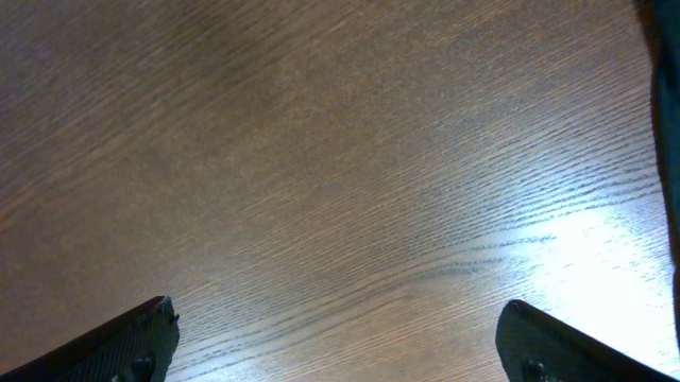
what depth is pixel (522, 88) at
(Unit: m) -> 0.190 m
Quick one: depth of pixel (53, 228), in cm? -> 24.0 cm
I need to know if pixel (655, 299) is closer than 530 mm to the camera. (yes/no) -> yes
